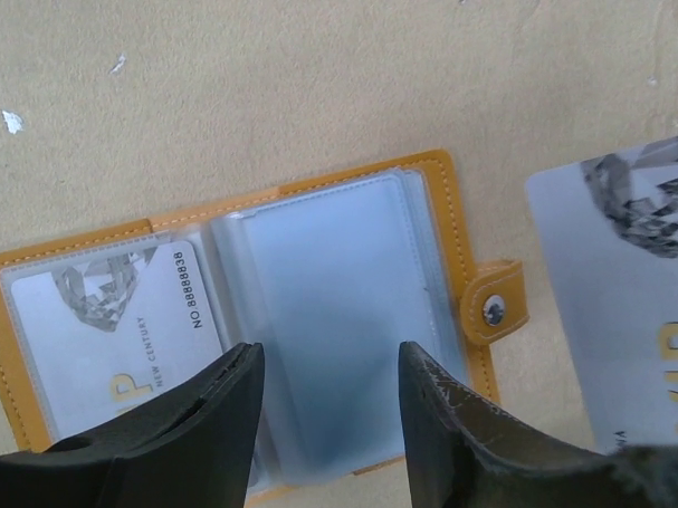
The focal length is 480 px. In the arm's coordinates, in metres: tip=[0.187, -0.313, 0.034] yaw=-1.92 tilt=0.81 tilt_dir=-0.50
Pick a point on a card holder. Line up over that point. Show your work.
Card holder: at (328, 274)
Spot straight below the gripper: (326, 347)
Error right in the picture ≈ 0.001 m
Error up in the picture ≈ 0.025 m
Picture right, in the arm's axes = (cos(yaw), sin(yaw)) = (cos(-1.92), sin(-1.92)) = (-0.342, -0.940)
Picture up, in the arm's axes = (-sin(yaw), cos(yaw)) = (0.940, -0.342)
Move = error right * picture right + error up * picture up = 0.001 * (-0.342, -0.940) + 0.025 * (0.940, -0.342) = (0.023, -0.009) m
Goal = tip + move = (0.187, -0.313) + (0.023, -0.009) = (0.210, -0.322) m
Length of the move = sqrt(0.023^2 + (-0.009)^2) = 0.025 m
Lined up before the move (within 0.02 m)? 0.025 >= 0.02, so no
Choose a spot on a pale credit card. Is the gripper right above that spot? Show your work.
Pale credit card: at (108, 304)
Spot straight below the gripper: (326, 347)
Error right in the picture ≈ -0.067 m
Error up in the picture ≈ 0.015 m
Picture right, in the arm's axes = (cos(yaw), sin(yaw)) = (cos(-1.92), sin(-1.92)) = (-0.342, -0.940)
Picture up, in the arm's axes = (-sin(yaw), cos(yaw)) = (0.940, -0.342)
Move = error right * picture right + error up * picture up = -0.067 * (-0.342, -0.940) + 0.015 * (0.940, -0.342) = (0.037, 0.058) m
Goal = tip + move = (0.187, -0.313) + (0.037, 0.058) = (0.224, -0.255) m
Length of the move = sqrt(0.037^2 + 0.058^2) = 0.069 m
Lined up (within 0.02 m)? 0.069 >= 0.02, so no
